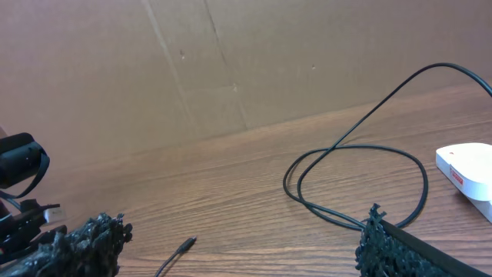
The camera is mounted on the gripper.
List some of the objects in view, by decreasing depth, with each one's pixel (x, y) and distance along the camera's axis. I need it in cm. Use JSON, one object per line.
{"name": "black cable", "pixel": [190, 241], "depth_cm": 35.5}
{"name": "white plastic device", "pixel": [468, 166], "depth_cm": 25.9}

